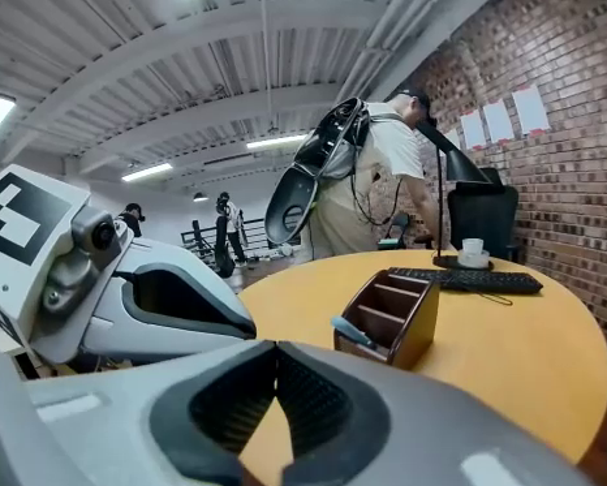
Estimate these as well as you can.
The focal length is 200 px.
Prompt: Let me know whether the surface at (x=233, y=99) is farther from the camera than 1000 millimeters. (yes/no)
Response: yes

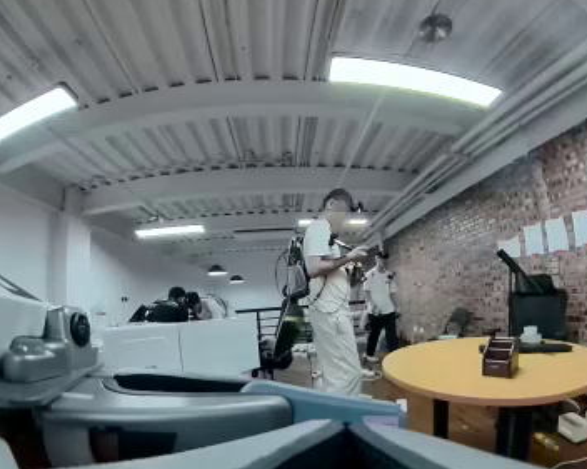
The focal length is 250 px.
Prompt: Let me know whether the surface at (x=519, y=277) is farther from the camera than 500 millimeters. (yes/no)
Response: yes

